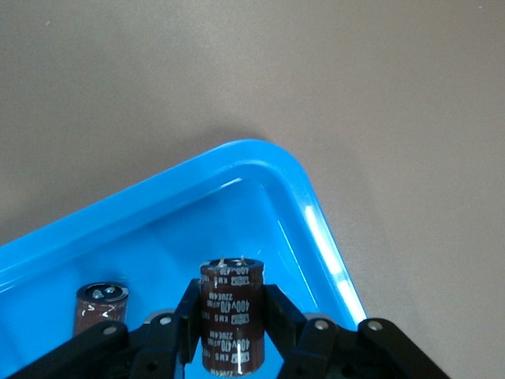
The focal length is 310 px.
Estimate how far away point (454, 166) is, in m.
0.205
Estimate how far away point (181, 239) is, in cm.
19.5
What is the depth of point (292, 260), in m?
0.202
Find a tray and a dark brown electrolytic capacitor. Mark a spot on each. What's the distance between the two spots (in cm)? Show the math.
Tray: at (241, 199), depth ≈ 19.5 cm
Dark brown electrolytic capacitor: at (232, 282), depth ≈ 13.0 cm
Gap in the image plane ≈ 3.4 cm
Depth gap = 19.5 − 13.0 = 6.5 cm
Straight-line distance = √(gap in the image plane² + depth gap²) = √(3.4² + 6.5²) = 7.3 cm
